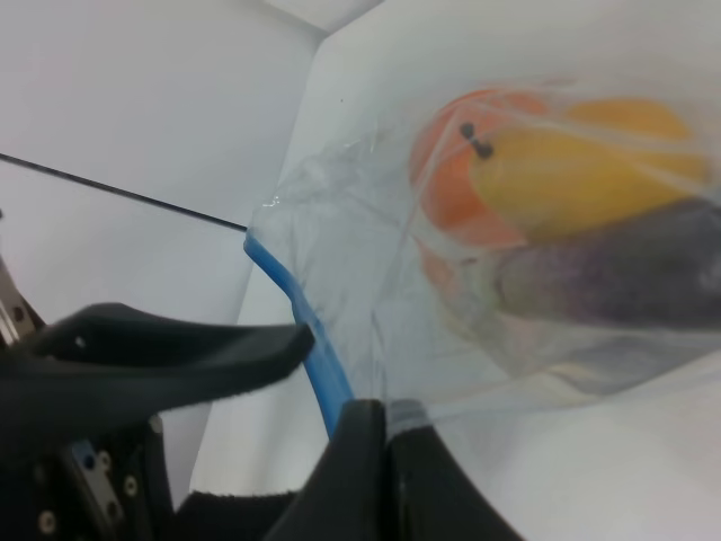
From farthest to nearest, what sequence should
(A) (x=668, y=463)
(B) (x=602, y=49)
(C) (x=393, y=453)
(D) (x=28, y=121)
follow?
(D) (x=28, y=121) > (B) (x=602, y=49) > (A) (x=668, y=463) > (C) (x=393, y=453)

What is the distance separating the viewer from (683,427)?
241 mm

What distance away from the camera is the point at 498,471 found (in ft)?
1.046

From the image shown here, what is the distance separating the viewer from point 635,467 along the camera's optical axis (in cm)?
25.5

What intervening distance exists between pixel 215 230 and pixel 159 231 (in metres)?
0.062

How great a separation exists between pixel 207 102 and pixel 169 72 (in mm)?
48

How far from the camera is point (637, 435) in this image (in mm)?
257

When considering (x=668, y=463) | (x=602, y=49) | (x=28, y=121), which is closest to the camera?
(x=668, y=463)

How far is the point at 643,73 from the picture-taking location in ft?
0.998

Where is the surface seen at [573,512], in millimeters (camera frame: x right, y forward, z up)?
(84, 276, -96)

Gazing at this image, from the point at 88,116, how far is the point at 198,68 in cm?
12.4

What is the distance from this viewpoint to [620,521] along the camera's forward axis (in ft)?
0.840

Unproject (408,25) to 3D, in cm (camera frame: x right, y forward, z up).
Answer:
(3.7, 55.7, 19.8)

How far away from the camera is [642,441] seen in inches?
10.01

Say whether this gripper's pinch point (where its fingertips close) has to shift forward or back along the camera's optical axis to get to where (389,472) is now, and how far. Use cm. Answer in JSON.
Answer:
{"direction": "back", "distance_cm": 2.4}

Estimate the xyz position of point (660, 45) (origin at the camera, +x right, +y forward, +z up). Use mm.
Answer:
(129, 302, 98)

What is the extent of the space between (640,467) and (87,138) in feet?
2.044

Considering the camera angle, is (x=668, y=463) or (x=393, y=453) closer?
(x=393, y=453)

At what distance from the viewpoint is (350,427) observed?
0.339 ft

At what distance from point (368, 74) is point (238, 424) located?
0.353 meters

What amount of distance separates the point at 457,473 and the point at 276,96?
0.732 meters

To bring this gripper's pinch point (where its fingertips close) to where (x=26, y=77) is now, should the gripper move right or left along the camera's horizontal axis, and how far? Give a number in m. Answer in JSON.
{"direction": "left", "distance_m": 0.325}

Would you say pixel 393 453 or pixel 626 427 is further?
pixel 626 427

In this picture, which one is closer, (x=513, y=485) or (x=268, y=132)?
(x=513, y=485)

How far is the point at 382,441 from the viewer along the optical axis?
9.9 cm

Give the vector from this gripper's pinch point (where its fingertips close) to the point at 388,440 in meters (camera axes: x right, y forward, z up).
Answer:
(0.001, -0.021, 0.005)

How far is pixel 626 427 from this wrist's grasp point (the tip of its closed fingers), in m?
0.174
